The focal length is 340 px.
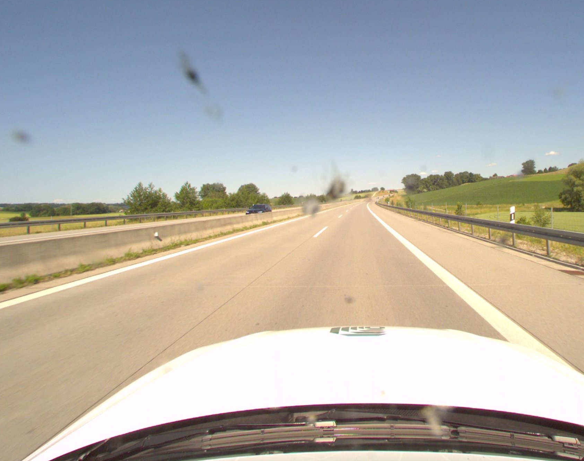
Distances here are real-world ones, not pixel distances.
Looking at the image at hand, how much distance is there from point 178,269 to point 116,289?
5.96 ft

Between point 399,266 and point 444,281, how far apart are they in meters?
1.58

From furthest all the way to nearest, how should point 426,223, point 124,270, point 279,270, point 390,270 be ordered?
point 426,223
point 124,270
point 279,270
point 390,270

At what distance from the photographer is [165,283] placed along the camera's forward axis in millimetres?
7053

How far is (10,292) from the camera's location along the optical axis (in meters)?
7.17

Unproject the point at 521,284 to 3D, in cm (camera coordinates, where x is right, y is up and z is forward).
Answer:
(407, -98, 546)

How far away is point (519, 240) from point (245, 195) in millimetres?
65192

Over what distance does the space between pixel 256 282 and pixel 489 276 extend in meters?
4.58

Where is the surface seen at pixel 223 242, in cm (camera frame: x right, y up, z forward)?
(-249, -42, 1369)

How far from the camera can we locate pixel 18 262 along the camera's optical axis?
7826 mm

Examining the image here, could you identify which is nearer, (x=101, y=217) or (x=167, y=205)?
(x=101, y=217)

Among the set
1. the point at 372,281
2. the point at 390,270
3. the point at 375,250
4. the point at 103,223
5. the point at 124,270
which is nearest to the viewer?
the point at 372,281

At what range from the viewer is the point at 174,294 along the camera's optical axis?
6400 millimetres

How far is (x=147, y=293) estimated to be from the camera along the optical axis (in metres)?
6.50

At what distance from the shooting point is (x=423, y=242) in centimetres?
1162

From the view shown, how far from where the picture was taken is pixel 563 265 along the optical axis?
22.8 feet

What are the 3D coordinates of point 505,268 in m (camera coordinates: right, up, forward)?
(4.67, -0.85, 6.76)

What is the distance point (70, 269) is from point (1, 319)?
3.51m

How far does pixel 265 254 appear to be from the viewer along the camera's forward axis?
1016 centimetres

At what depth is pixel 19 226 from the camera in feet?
73.3

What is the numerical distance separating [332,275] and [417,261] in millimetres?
2476

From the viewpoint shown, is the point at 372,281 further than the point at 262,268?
No

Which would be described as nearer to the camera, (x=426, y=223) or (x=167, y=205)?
(x=426, y=223)
